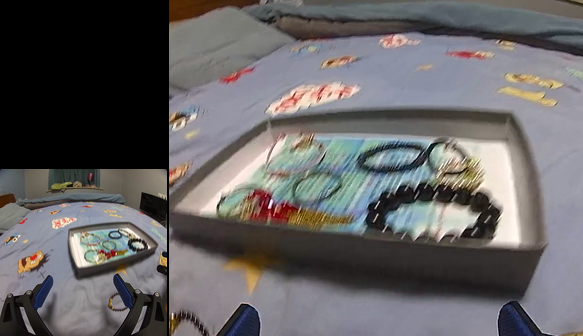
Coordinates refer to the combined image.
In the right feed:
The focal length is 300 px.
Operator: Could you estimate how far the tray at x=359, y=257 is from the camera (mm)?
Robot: 160
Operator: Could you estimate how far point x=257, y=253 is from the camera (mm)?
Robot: 196
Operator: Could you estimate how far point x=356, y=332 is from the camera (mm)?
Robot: 144
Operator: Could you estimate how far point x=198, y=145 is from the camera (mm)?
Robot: 414
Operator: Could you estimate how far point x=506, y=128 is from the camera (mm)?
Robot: 279
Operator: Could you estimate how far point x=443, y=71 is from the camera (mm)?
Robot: 595
